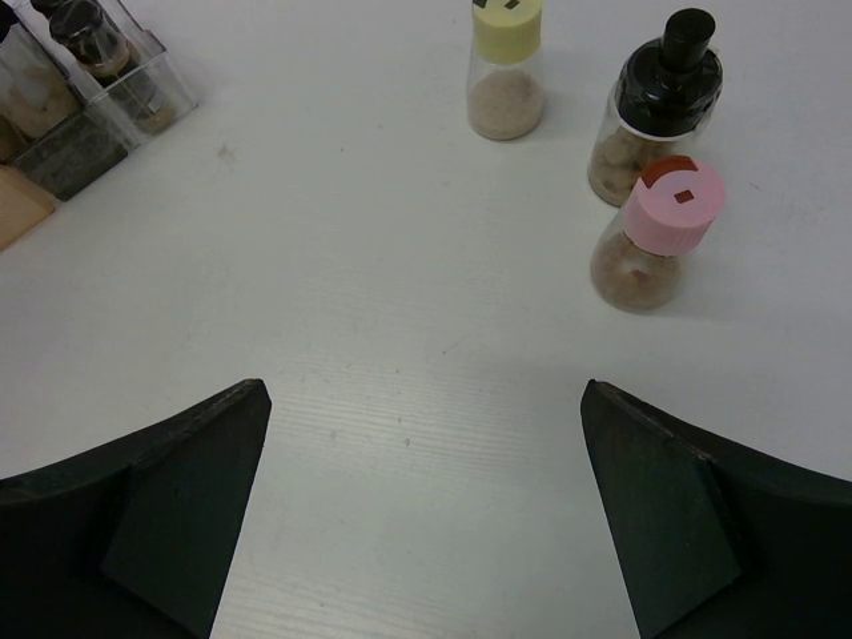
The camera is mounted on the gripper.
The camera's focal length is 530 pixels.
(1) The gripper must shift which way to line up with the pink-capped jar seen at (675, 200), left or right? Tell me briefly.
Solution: From what I can see, right.
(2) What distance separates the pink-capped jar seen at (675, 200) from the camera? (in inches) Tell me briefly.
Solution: 10.9 in from the camera.
